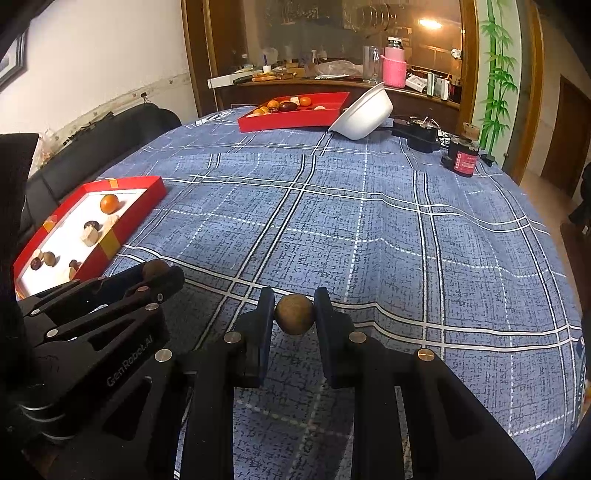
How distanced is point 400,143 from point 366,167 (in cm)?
17.7

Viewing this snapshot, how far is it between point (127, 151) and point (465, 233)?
1.451 meters

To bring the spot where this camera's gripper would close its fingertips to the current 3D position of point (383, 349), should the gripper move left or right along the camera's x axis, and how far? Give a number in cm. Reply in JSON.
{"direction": "right", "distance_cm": 3.1}

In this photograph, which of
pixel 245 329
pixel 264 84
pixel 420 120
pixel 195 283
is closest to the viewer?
pixel 245 329

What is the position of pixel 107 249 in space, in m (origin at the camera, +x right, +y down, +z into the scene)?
(-0.211, 0.009, 0.196)

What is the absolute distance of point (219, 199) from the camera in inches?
10.46

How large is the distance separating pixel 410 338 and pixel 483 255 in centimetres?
12.9

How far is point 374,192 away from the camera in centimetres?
25.6

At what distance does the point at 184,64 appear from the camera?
1.157 m

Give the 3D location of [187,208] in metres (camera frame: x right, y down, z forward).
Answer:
(-0.132, -0.041, 0.261)

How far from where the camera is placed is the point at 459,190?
255mm

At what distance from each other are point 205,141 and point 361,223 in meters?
0.414

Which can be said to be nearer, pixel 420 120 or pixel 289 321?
pixel 289 321

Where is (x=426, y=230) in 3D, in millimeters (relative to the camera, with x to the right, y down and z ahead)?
(139, -11, 206)

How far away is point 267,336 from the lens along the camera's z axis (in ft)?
0.273

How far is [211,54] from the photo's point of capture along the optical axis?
890 millimetres

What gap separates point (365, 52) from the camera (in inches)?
22.12

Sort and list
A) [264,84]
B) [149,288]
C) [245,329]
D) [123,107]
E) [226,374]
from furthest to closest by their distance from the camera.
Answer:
[123,107], [264,84], [149,288], [245,329], [226,374]

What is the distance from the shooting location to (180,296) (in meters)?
0.168

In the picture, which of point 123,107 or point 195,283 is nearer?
point 195,283

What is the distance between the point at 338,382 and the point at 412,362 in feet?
0.089

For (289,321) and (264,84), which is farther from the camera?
(264,84)

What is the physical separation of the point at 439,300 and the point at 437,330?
0.089ft

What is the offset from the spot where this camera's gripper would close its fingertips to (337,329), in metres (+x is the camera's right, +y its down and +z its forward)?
(0.017, -0.001, -0.044)

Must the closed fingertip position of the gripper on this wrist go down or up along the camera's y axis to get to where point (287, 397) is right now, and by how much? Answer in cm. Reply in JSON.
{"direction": "down", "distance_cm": 5.5}

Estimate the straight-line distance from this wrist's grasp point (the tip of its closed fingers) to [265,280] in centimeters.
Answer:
5.3

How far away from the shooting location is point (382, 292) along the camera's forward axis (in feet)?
0.523
